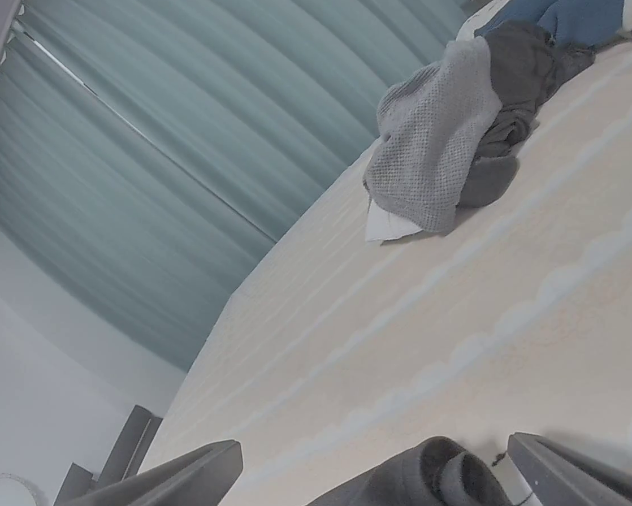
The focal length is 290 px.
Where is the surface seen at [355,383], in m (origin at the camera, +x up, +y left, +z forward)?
(-0.093, -0.027, 0.194)

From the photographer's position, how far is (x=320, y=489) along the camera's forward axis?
14.6 cm

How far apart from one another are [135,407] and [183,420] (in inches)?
75.07

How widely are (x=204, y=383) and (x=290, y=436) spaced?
22.02 inches

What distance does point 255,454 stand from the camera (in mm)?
241

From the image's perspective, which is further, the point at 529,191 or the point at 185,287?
the point at 185,287

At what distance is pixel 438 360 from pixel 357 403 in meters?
0.066

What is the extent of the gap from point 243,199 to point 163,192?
496mm

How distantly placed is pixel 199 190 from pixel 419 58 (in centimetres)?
129.9

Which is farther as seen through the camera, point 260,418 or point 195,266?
point 195,266

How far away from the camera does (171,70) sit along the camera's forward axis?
4.409 ft

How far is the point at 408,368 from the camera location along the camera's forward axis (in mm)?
161

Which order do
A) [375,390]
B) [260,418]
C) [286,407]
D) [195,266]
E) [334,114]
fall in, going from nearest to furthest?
[375,390], [286,407], [260,418], [334,114], [195,266]

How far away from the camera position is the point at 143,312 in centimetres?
208.4

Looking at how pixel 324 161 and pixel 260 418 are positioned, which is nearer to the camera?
pixel 260 418

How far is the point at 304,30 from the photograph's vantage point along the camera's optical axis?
3.934 ft

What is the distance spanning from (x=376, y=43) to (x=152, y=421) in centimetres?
283.3

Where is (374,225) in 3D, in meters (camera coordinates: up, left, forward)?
(0.029, -0.060, 0.302)

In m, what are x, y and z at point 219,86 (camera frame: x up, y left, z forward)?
(0.820, 0.493, 1.363)

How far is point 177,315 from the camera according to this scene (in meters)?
2.047

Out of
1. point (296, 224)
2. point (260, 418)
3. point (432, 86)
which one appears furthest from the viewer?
point (296, 224)

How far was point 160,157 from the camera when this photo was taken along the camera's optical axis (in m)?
1.558

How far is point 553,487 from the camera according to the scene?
0.143ft
